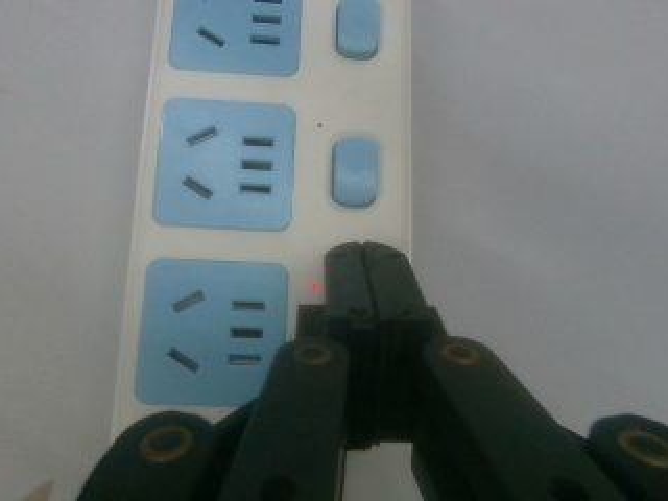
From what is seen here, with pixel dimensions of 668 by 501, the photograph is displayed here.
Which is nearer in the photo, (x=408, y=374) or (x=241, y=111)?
(x=408, y=374)

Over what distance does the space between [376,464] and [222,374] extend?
0.04 meters

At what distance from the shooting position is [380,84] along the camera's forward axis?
0.12m

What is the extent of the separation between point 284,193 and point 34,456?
10.3cm

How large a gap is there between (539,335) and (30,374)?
0.15m

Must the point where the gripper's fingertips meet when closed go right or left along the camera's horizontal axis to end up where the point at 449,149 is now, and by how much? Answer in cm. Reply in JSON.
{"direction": "right", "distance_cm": 3.4}

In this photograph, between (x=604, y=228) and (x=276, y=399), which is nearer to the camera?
(x=276, y=399)

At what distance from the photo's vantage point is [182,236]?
0.11 meters

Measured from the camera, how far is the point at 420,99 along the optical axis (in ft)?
0.51

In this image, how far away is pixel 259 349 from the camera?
0.11 metres

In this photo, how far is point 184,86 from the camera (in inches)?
4.62

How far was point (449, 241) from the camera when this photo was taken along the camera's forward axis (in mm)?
149

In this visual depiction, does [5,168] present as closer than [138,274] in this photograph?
No

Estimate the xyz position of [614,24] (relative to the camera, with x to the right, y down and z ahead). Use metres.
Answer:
(0.105, -0.085, 0.172)

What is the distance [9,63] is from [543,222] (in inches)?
7.20

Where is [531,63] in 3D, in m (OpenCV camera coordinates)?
(0.071, -0.067, 0.164)

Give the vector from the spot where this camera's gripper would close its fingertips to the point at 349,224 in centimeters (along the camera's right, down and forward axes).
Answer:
(-0.1, -1.5, 0.4)

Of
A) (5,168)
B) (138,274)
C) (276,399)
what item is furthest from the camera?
(5,168)

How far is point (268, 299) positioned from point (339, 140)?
0.04m

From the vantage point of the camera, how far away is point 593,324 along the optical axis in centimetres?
15.0

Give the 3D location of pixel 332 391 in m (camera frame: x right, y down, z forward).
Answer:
(0.000, 0.020, 0.065)

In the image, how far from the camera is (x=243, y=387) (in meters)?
0.11

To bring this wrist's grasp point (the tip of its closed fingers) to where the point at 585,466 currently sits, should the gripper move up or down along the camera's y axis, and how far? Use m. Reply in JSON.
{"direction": "down", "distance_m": 0.016}

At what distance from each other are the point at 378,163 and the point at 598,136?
0.09 m

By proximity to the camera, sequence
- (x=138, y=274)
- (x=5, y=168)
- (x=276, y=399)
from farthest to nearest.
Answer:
(x=5, y=168)
(x=138, y=274)
(x=276, y=399)

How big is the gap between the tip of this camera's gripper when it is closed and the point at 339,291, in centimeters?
3.0

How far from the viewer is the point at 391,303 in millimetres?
80
